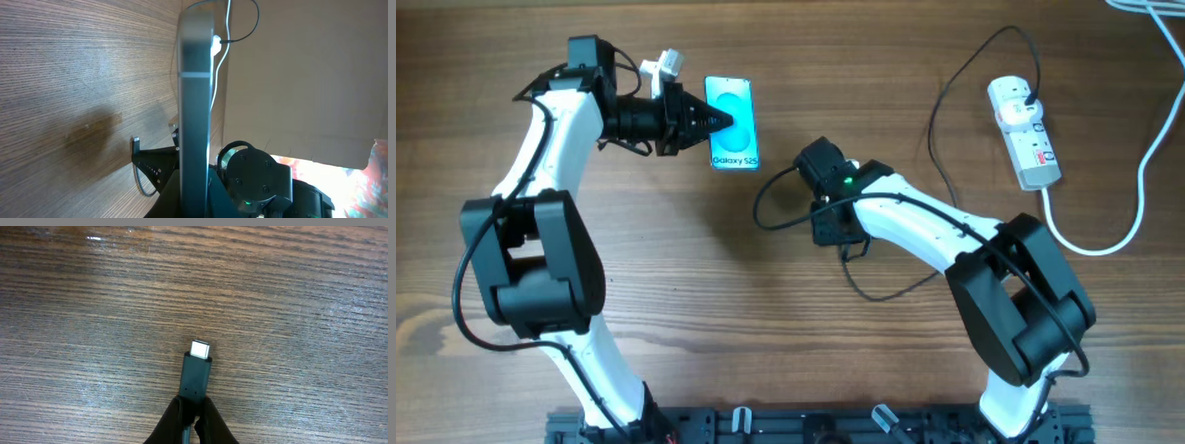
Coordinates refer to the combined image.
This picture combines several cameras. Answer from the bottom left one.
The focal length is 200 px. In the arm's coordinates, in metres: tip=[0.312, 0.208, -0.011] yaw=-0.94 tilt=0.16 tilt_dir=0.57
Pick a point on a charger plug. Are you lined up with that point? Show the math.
Charger plug: at (197, 374)
Spot straight below the gripper: (191, 406)
Offset right in the picture ≈ 0.001 m
Offset up in the picture ≈ 0.019 m
Picture right, in the arm's axes = (cos(yaw), sin(yaw)) = (cos(-0.94), sin(-0.94)) = (0.590, -0.808)
Picture up, in the arm's axes = (-sin(yaw), cos(yaw)) = (0.808, 0.590)
Move = offset right · picture right + offset up · picture up = 0.001 · (0.590, -0.808) + 0.019 · (0.808, 0.590) = (0.016, 0.010) m
Goal = tip + move = (0.312, 0.208) + (0.016, 0.010) = (0.328, 0.218) m
Distance to move = √(0.016² + 0.010²) = 0.019 m
Lined up (within 0.02 m)? 0.019 < 0.02, so yes
